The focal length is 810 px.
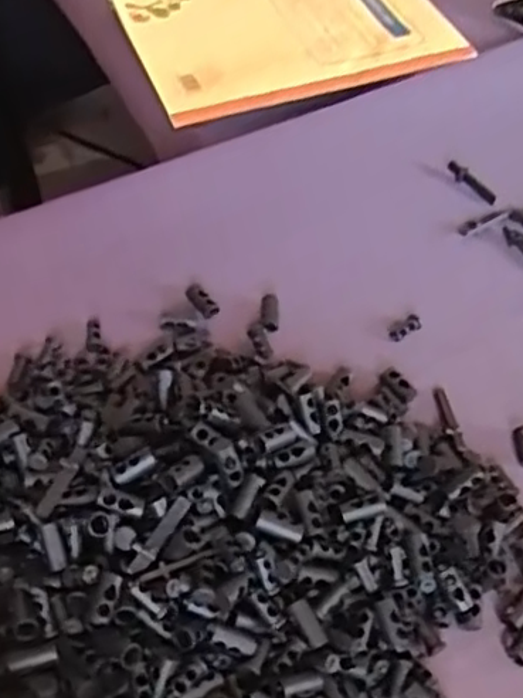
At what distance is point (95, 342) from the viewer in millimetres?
384

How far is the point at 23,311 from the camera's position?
42.3cm

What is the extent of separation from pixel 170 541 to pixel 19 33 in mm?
517

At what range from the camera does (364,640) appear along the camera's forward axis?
30.5 cm

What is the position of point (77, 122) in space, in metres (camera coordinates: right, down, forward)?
(-0.170, -0.204, 0.743)

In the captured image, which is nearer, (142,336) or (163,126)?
(142,336)

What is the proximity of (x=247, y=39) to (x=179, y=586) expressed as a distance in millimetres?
395

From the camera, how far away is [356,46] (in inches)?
22.11

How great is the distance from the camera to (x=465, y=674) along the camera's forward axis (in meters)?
0.32

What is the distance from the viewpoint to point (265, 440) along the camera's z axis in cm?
32.4

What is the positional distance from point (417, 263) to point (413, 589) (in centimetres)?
18.3

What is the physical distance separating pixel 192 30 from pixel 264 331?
0.869 ft

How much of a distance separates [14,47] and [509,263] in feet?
1.42

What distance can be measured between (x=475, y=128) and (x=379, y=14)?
0.13m

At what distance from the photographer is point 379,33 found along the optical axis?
0.57m

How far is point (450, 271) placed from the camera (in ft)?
1.46

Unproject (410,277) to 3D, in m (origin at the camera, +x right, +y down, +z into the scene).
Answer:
(0.075, -0.036, 0.434)

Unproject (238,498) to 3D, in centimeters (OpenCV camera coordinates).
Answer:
(-1.0, 5.9, 31.6)

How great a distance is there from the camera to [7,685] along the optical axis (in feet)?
0.91
